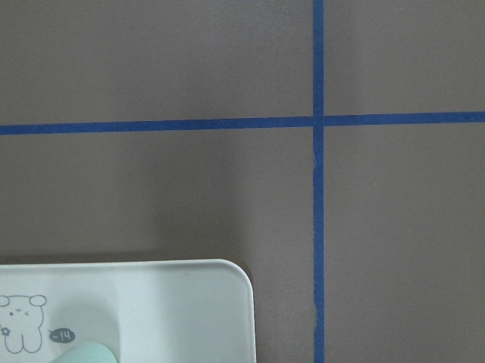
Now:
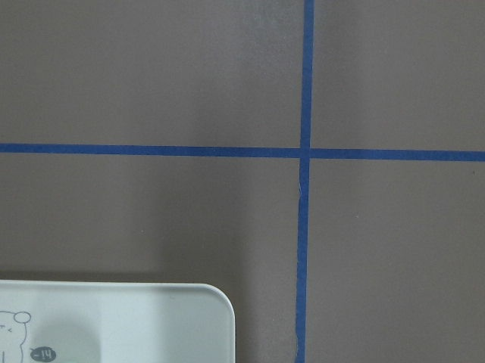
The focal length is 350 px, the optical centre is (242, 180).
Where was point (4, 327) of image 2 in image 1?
[21, 310]
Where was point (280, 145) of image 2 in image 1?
[291, 114]
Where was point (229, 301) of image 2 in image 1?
[246, 275]
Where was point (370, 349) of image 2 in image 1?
[390, 316]
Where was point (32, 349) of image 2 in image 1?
[50, 331]
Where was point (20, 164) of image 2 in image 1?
[22, 145]
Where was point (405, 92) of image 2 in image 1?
[422, 52]
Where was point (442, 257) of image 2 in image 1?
[462, 222]
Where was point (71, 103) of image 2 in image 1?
[70, 78]
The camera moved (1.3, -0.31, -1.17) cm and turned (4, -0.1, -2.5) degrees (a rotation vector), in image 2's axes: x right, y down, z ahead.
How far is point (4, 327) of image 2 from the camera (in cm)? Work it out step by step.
Same point in image 1: (21, 310)
Lens distortion: small
Without the rotation = (21, 310) rotated by (-4, 0.1, 2.5) degrees = (10, 328)
Parallax in x = 10 - 4 = 6 px, too small to triangulate
Estimated depth ≈ 37.2 cm
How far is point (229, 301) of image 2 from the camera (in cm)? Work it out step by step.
Same point in image 1: (246, 275)
Lens distortion: small
Without the rotation = (246, 275) rotated by (-4, 0.1, 2.5) degrees = (242, 302)
Parallax in x = 242 - 229 = 13 px
Pixels from centre = 242 - 242 = 0 px
Depth = (focal length × move right - pixels from centre × move ahead) / parallax = (350 × 1.3 - 0 × (-1.17)) / 13 = (455 - 0) / 13 = 455 / 13 = 35.0 cm
